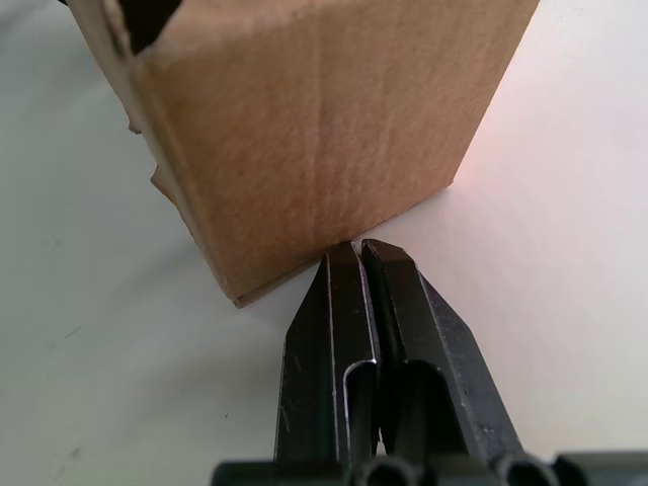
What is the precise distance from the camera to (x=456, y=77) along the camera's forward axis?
0.225ft

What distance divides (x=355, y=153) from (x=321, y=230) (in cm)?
2.1

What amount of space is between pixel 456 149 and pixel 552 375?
54 mm

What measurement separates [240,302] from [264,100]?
51mm

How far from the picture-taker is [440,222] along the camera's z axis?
0.336 feet

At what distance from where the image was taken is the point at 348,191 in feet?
0.253

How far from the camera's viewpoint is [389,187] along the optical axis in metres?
0.087

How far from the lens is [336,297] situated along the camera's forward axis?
0.230 feet

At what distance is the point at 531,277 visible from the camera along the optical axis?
0.314 ft

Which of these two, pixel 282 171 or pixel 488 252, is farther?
pixel 488 252

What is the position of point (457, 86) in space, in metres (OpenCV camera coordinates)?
(0.024, -0.027, 0.071)

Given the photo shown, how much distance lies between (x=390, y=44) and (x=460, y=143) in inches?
1.70

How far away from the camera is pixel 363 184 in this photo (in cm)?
7.8

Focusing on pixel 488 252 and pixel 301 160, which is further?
pixel 488 252

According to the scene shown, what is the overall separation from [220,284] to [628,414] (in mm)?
88

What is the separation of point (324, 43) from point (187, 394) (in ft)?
0.239

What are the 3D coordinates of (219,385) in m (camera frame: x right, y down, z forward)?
(-0.022, 0.031, 0.084)

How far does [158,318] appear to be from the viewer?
0.307ft

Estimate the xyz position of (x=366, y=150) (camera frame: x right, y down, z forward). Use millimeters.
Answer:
(7, -16, 69)

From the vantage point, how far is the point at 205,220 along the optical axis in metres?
0.060

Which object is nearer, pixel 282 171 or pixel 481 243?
pixel 282 171
